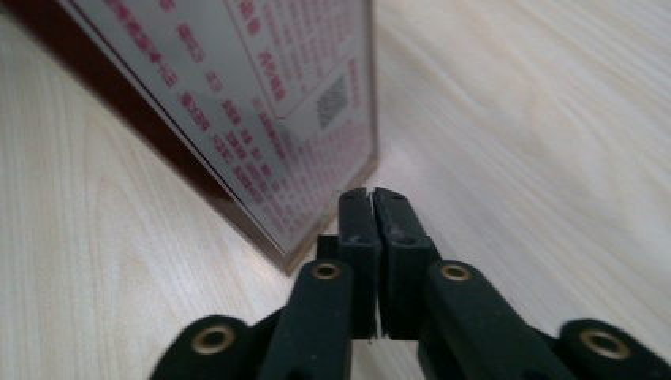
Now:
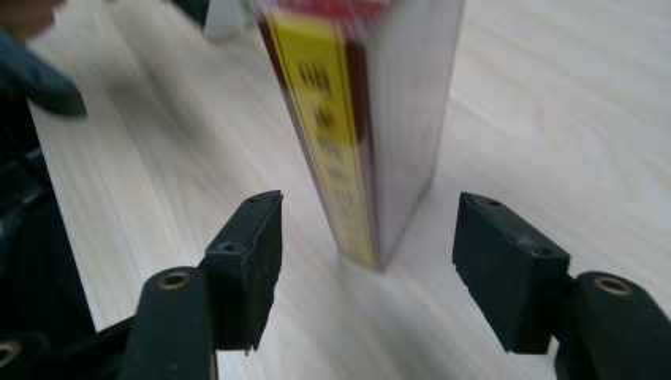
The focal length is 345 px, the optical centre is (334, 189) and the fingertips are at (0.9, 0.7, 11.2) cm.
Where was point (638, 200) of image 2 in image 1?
[625, 227]
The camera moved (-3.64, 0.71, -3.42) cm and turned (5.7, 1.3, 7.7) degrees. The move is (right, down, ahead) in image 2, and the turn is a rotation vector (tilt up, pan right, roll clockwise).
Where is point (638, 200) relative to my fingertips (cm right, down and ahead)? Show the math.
In image 1: (625, 227)
Lens distortion: small
With the camera's turn undone = (625, 227) rotated by (-5.7, -1.3, -7.7) degrees = (619, 222)
Disparity in y = 222 - 200 = 22 px
Pixels from centre = 222 - 189 = 33 px
Depth = (focal length × move down - pixels from centre × move ahead) / disparity = (345 × 0.71 - 33 × (-3.42)) / 22 = (244.95 - (-112.86)) / 22 = 357.81 / 22 = 16.3 cm
Right of the camera = (x - centre x) × depth / focal length = (638 - 334) × 16.3 / 345 = 14.4 cm
Down from the camera = (y - centre y) × depth / focal length = (200 - 189) × 16.3 / 345 = 0.5 cm
From the fingertips = (right, down, depth) - fingertips = (14.4, 0.5, 16.3) - (0.9, 0.7, 11.2) = (13.5, -0.2, 5.1) cm
Between the fingers? no
